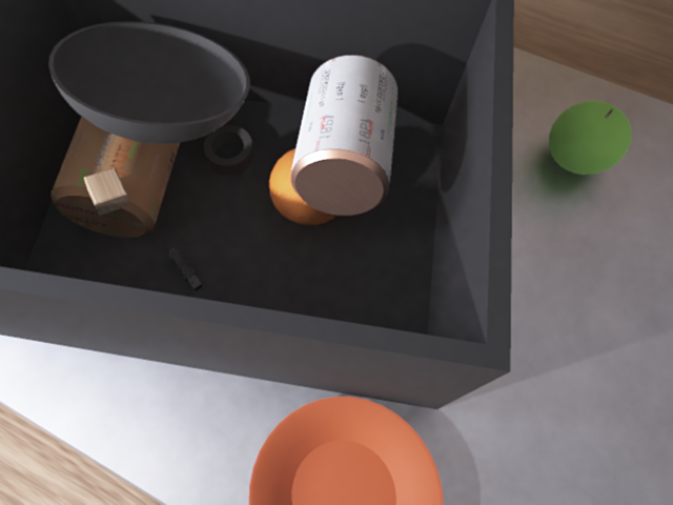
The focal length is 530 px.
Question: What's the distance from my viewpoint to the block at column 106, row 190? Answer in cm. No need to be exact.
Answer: About 39 centimeters.

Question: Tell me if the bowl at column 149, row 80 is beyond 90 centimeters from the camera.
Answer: No.

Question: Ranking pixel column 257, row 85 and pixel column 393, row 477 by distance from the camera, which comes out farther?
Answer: Pixel column 257, row 85.

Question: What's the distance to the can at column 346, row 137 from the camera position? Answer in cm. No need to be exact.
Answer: About 37 centimeters.

